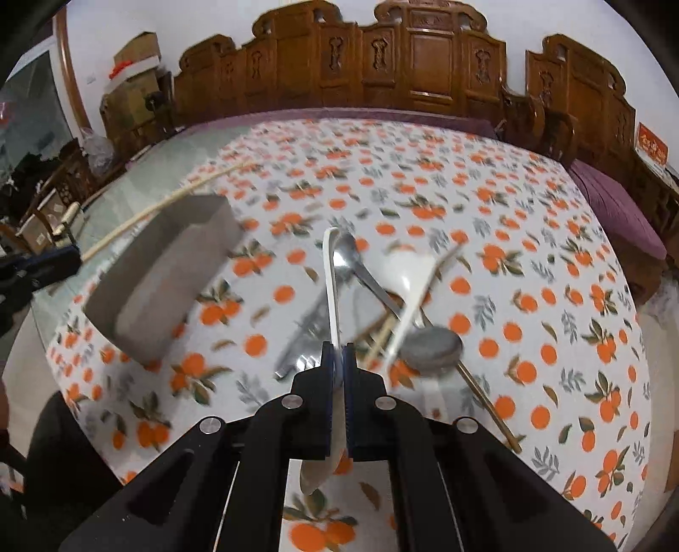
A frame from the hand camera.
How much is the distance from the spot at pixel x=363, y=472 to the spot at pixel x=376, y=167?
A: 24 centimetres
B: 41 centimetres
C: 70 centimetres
B
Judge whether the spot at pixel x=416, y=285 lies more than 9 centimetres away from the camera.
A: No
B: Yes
B
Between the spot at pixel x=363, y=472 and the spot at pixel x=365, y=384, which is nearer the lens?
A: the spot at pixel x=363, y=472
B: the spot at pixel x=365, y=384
B
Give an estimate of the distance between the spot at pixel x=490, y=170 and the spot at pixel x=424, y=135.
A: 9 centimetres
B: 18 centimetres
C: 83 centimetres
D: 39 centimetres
B
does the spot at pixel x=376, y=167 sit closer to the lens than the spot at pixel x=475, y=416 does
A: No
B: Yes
A
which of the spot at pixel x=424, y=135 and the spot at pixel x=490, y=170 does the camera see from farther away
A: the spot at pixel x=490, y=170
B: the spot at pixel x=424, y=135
B
